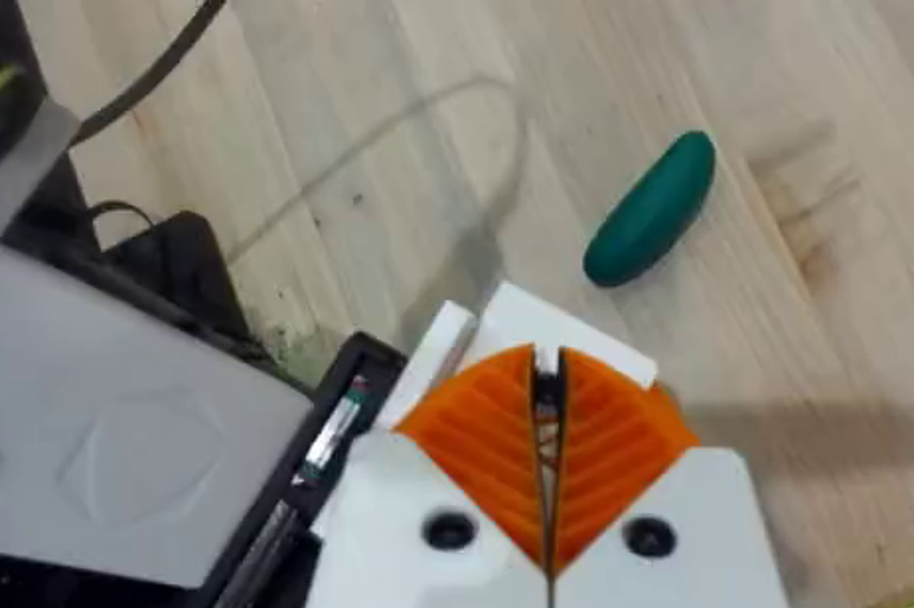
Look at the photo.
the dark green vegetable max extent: 8.9 cm
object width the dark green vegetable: 3.3 cm
